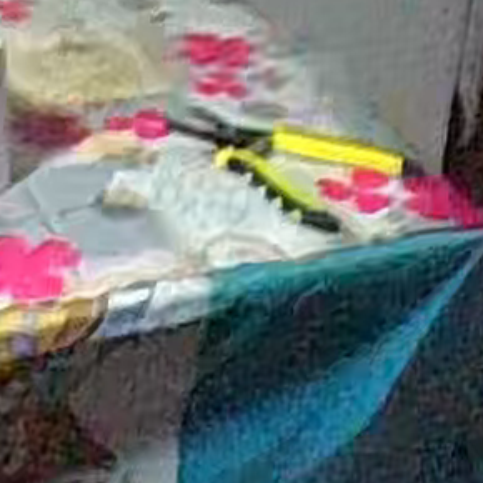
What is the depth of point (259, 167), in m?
0.852
